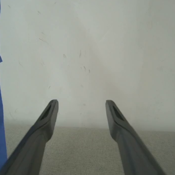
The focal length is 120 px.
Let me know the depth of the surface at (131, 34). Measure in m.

0.420

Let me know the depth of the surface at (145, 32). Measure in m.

0.412

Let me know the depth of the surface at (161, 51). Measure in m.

0.424

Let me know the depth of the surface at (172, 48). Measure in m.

0.416

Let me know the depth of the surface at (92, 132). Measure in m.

0.419

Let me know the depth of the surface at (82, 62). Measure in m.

0.474

